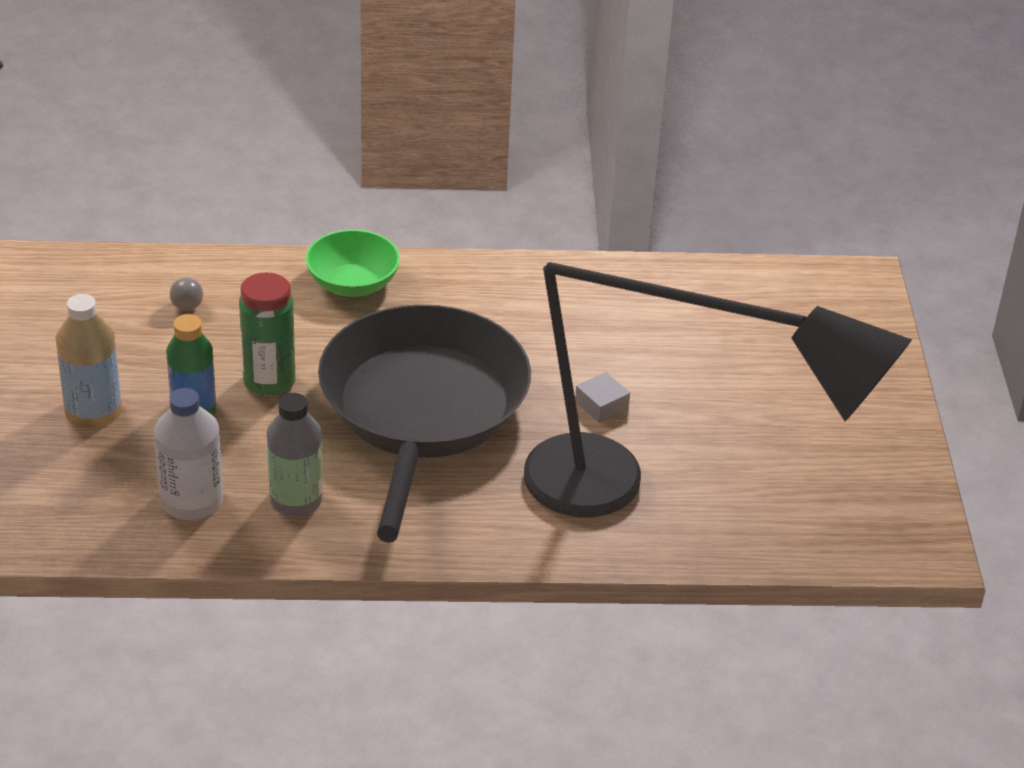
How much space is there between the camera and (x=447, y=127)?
13.395ft

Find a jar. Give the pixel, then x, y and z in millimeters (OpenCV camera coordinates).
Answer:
(267, 334), at (-270, -55, 2402)

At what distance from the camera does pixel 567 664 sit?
326.2 cm

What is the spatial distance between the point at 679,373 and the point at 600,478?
22.6 centimetres

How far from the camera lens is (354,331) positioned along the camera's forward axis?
250.3cm

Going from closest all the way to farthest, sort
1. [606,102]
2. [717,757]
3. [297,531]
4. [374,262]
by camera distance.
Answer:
[297,531]
[374,262]
[717,757]
[606,102]

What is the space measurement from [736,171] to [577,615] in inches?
49.35

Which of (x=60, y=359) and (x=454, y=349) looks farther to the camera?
(x=454, y=349)

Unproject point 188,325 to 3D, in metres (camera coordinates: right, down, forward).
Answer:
(-0.352, -0.064, 2.362)

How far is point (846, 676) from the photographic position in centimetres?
326.7

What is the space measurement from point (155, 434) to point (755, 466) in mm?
660

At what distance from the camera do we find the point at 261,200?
412.9 centimetres

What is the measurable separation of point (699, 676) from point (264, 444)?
108.0 cm

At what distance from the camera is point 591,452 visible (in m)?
2.39

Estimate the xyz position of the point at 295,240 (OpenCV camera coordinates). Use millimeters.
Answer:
(-402, -267, 4037)

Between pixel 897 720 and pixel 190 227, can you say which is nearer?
pixel 897 720

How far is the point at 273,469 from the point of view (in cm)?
229.0

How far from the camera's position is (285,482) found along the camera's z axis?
2291 mm

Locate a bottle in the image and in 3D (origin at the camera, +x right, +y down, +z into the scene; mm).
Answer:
(188, 458), at (-336, 77, 2254)
